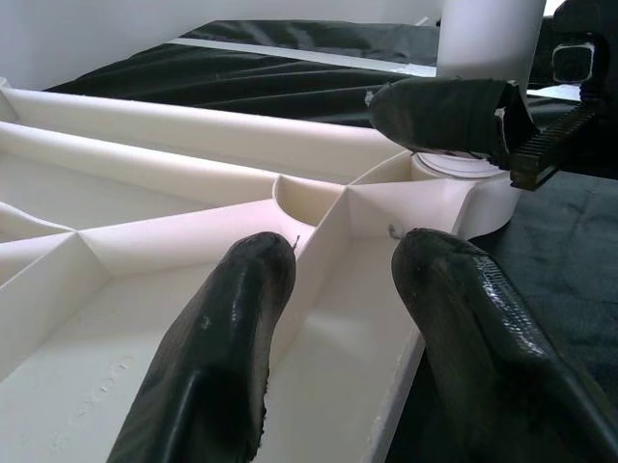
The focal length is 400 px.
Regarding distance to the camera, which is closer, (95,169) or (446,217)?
(446,217)

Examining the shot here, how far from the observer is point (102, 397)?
0.15 meters

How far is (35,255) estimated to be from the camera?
0.19 meters

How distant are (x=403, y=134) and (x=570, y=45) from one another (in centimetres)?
6.8

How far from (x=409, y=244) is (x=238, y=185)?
0.504 ft

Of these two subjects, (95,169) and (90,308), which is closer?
(90,308)

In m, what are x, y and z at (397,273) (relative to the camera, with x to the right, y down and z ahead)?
(0.022, 0.011, 0.099)

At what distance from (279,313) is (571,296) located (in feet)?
0.51

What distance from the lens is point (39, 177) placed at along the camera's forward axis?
298 millimetres

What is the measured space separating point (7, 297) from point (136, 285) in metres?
0.05

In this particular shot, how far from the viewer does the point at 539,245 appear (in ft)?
0.66

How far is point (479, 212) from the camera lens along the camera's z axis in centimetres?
19.4

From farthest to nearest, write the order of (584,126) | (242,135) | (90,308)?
(242,135) > (90,308) > (584,126)

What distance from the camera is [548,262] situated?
192mm

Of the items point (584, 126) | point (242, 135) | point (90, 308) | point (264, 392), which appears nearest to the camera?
point (264, 392)

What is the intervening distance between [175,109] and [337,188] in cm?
16.8

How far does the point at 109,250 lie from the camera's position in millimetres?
198

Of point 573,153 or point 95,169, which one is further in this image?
point 95,169

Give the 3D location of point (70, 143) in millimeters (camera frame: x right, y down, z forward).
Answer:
(-183, -67, 291)

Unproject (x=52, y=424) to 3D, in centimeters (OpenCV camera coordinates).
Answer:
(-9.8, 7.3, 14.5)

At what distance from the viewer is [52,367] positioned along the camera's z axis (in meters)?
0.17

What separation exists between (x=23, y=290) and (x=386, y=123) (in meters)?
0.18

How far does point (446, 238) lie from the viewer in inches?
3.29
